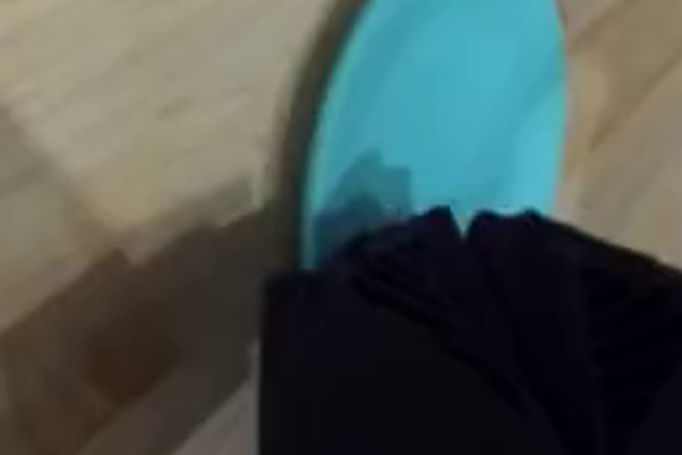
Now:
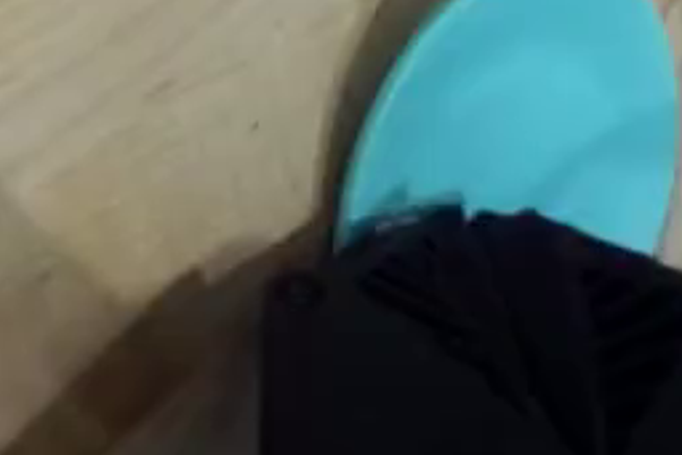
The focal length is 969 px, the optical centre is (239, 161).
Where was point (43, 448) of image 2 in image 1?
[53, 410]
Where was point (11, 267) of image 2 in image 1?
[32, 253]
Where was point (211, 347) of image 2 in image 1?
[211, 334]
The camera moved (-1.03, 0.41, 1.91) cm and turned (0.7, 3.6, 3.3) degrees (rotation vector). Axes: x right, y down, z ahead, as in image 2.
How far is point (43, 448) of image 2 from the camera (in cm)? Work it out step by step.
Same point in image 1: (53, 410)
Lens distortion: small
Without the rotation = (53, 410) rotated by (-0.7, -3.6, -3.3) degrees = (4, 438)
Shift in x = 4 - 43 = -39 px
Pixels from centre = 4 - 239 = -235 px
Depth = (focal length · move right - pixels from centre · move ahead) / shift = (969 · (-1.03) - (-235) · 1.91) / (-39) = (-998.07 - (-448.85)) / (-39) = -549.22 / (-39) = 14.1 cm
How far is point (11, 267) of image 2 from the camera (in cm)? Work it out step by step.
Same point in image 1: (32, 253)
Lens distortion: small
Without the rotation = (32, 253) rotated by (-0.7, -3.6, -3.3) degrees = (-27, 280)
Shift in x = -27 - 11 = -38 px
Pixels from centre = -27 - 239 = -266 px
Depth = (focal length · move right - pixels from centre · move ahead) / shift = (969 · (-1.03) - (-266) · 1.91) / (-38) = (-998.07 - (-508.06)) / (-38) = -490.01 / (-38) = 12.9 cm
